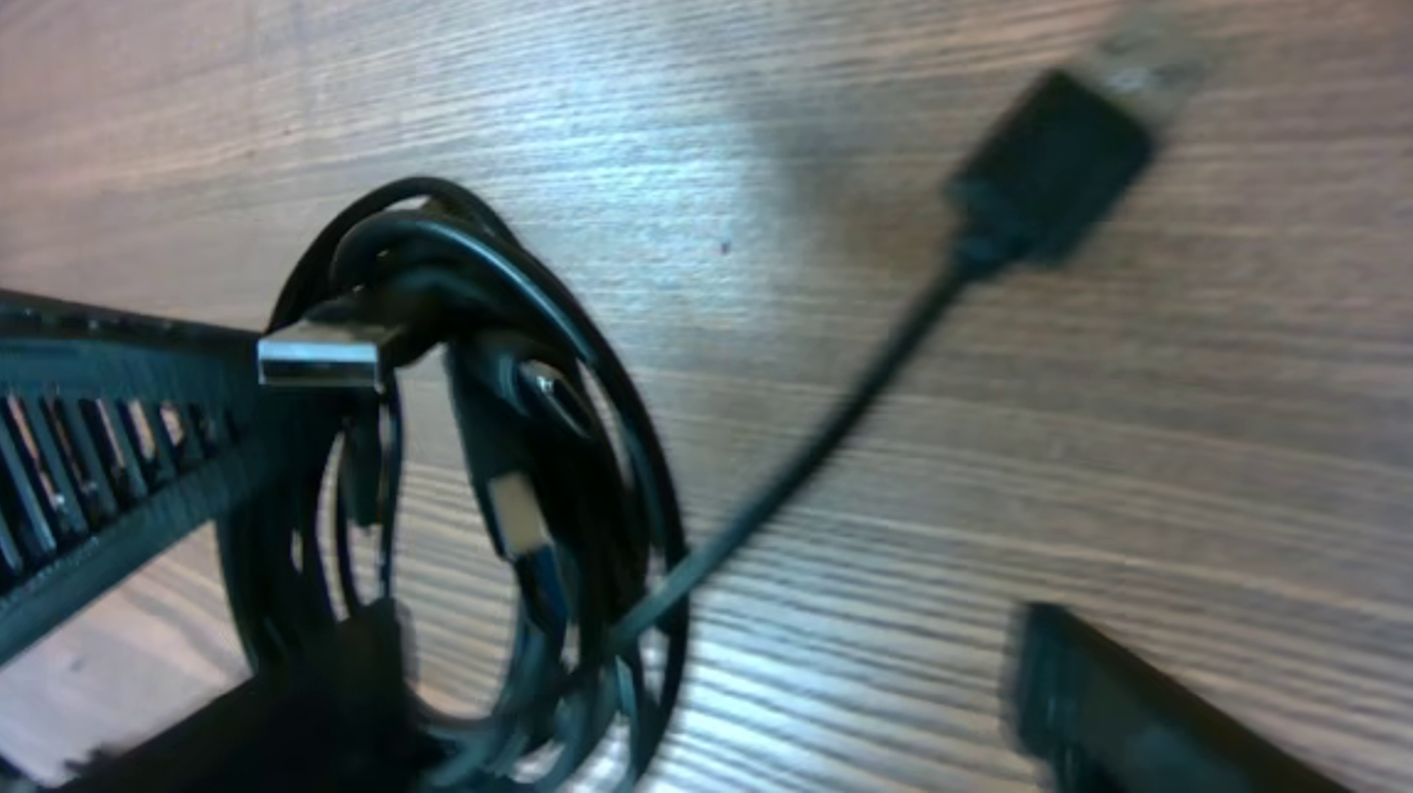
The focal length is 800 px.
Give me the width of the silver connector near (x=1143, y=65), please. Tell me briefly. -> My estimate is 0.024 metres.
